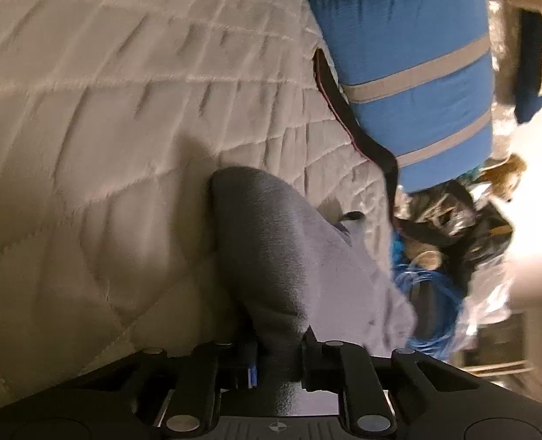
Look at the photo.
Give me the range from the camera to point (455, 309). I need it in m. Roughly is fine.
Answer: Close to 0.78 m.
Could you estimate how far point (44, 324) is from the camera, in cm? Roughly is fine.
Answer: Depth: 8 cm.
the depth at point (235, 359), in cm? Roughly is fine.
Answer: 9 cm from the camera.
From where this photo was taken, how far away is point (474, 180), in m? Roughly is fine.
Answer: 0.80 m or so.
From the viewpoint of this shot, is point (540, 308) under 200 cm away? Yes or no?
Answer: No
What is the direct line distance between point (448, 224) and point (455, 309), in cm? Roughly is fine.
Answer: My estimate is 24 cm.
